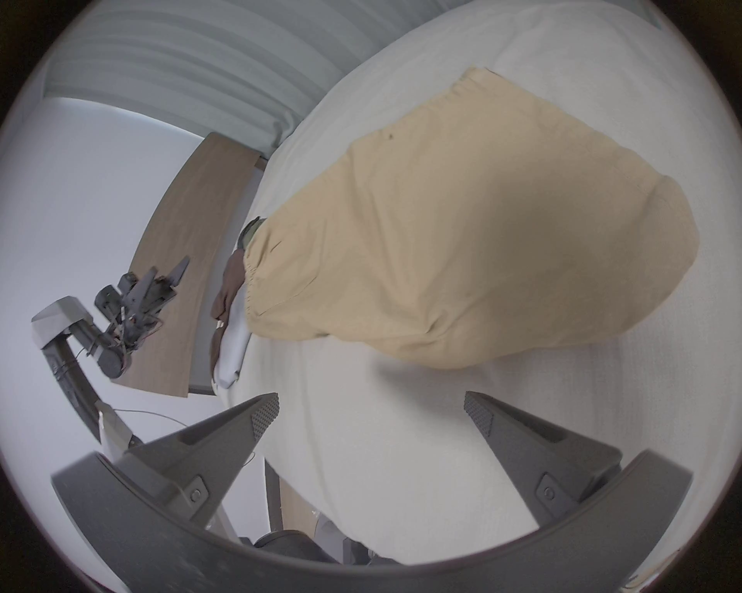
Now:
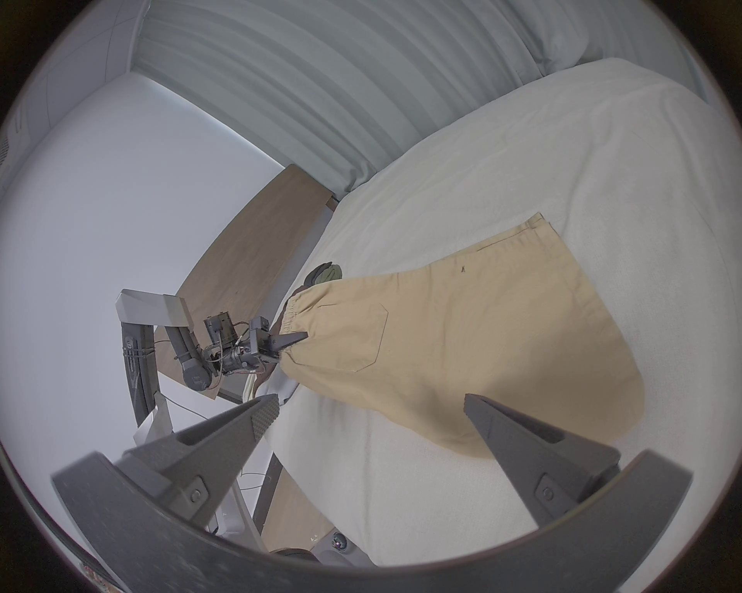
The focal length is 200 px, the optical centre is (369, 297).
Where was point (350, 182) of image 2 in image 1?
[276, 136]
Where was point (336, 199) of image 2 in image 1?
[265, 158]
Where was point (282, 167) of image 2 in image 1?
[201, 138]
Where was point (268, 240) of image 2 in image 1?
[199, 216]
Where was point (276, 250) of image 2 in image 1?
[209, 225]
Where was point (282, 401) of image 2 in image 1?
[234, 373]
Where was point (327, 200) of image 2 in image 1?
[255, 161]
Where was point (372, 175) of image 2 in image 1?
[298, 123]
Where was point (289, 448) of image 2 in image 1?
hidden
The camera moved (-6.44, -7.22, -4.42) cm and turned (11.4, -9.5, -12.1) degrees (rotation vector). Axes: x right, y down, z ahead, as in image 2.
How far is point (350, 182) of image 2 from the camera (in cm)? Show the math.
In image 1: (276, 136)
Lens distortion: too large to triangulate
Estimated depth: about 126.9 cm
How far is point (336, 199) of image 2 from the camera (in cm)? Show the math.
In image 1: (265, 158)
Lens distortion: too large to triangulate
Estimated depth: about 141.1 cm
